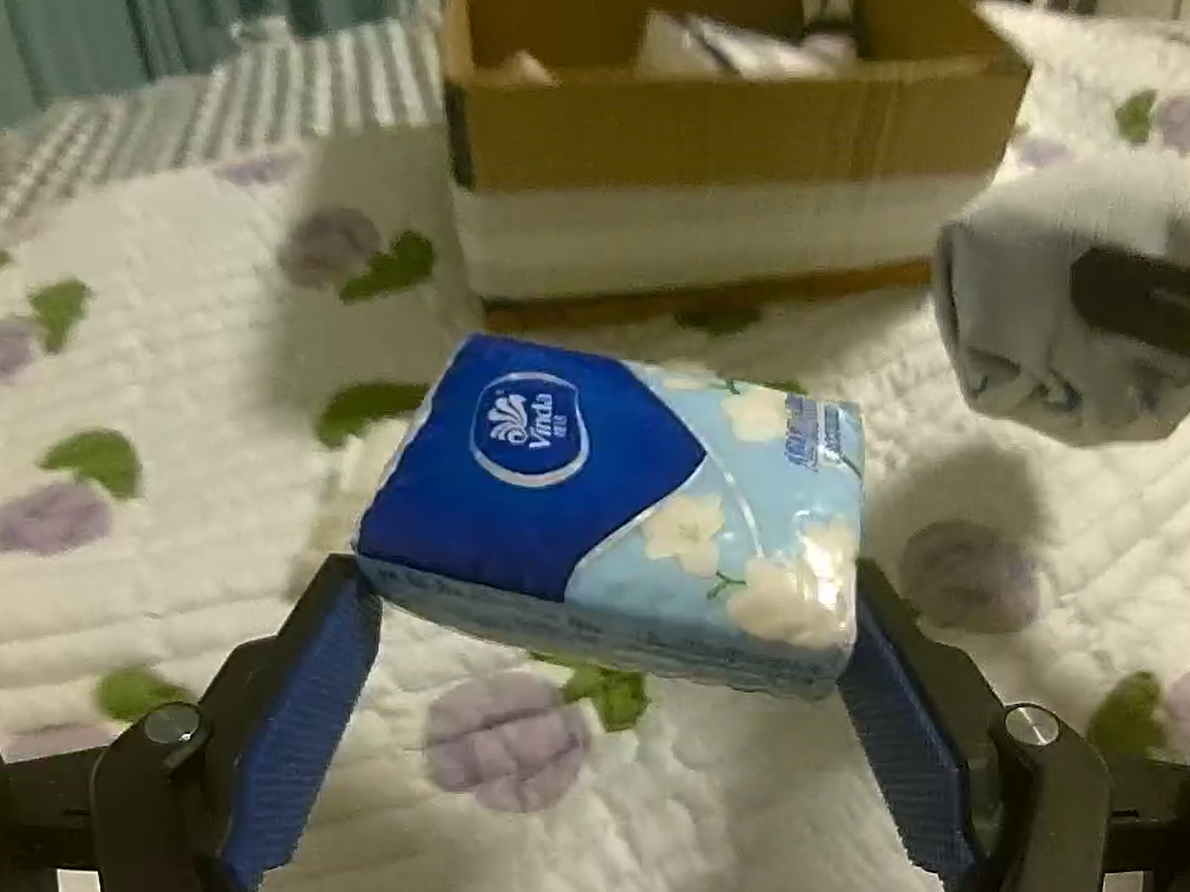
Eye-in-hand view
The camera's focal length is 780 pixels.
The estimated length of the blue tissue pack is 7.0 cm.
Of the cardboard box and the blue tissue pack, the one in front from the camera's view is the blue tissue pack.
